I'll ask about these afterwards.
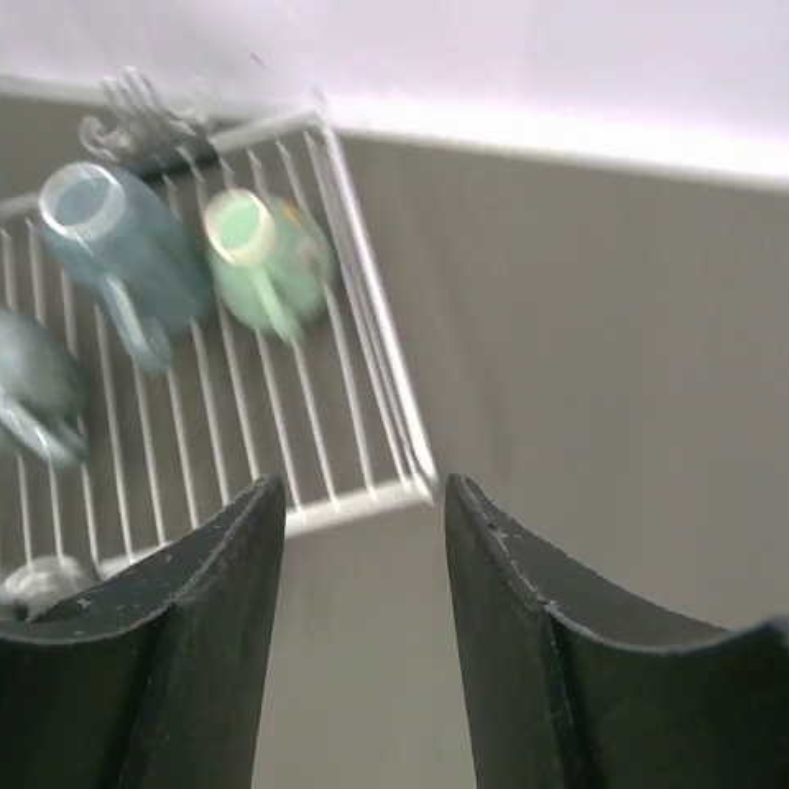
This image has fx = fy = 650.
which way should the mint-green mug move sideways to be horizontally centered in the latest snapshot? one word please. right
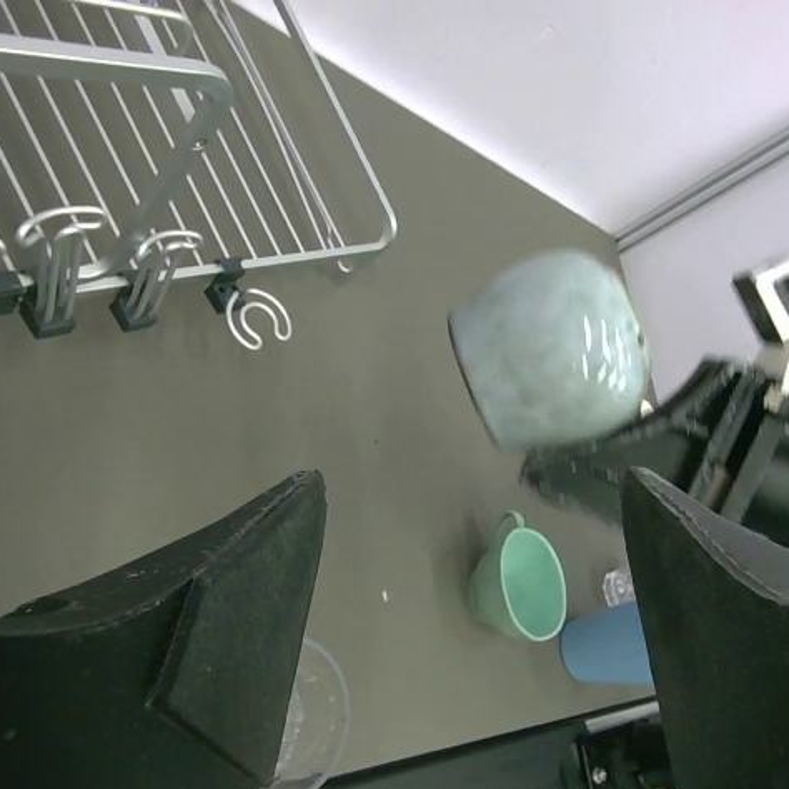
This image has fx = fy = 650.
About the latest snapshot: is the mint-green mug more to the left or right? right
